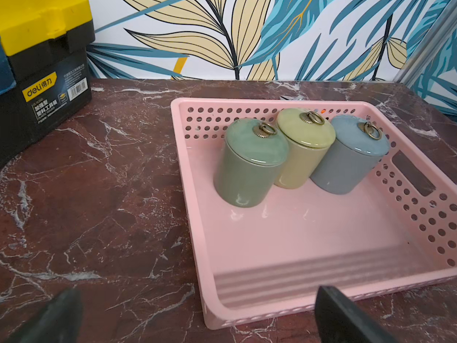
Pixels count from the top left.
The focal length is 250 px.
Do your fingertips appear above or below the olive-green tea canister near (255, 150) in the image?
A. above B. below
B.
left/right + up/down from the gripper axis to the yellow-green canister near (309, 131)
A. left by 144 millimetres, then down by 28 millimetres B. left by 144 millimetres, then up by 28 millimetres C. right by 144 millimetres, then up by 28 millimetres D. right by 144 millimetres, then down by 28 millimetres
D.
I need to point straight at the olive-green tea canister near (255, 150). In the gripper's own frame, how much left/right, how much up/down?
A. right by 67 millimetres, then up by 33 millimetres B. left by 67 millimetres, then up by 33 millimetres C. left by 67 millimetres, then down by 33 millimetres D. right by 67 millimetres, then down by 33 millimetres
D.
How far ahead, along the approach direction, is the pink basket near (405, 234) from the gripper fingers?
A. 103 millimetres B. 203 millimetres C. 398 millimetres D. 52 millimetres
B.
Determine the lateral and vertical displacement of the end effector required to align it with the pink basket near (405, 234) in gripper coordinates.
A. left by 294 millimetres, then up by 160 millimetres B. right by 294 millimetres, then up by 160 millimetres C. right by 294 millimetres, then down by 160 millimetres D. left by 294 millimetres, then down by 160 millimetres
C.
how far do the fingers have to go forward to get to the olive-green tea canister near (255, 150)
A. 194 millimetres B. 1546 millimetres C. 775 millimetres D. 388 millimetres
A.
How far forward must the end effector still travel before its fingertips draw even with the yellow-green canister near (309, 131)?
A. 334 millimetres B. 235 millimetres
B.
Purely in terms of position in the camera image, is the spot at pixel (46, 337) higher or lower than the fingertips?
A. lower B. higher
A.
